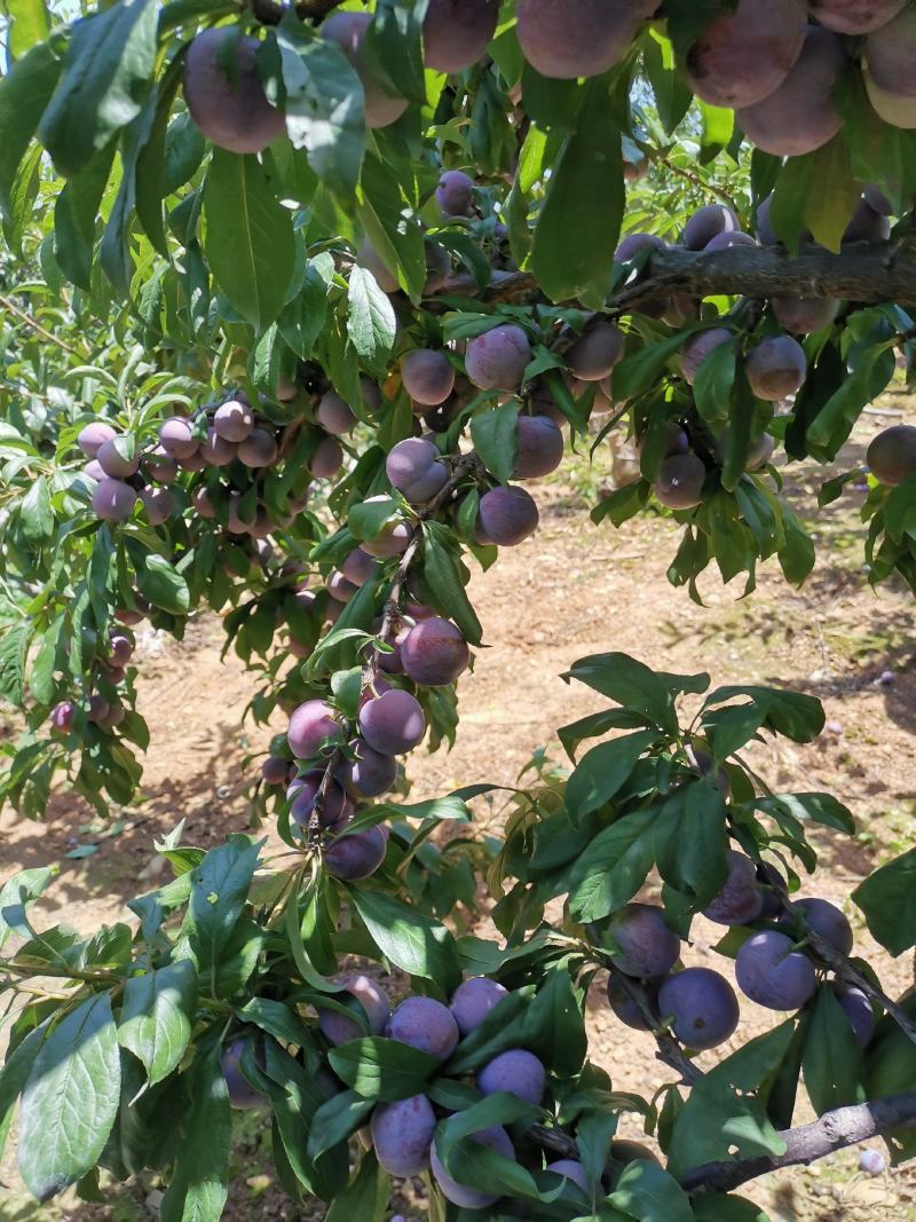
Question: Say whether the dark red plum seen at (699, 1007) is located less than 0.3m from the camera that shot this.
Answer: no

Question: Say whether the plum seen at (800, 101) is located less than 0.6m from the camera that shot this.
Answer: yes

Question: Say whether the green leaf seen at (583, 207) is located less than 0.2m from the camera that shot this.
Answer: no

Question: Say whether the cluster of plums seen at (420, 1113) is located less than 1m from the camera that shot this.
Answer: yes

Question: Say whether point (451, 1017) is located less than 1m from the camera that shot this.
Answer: yes

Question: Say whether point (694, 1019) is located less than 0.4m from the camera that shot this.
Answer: no

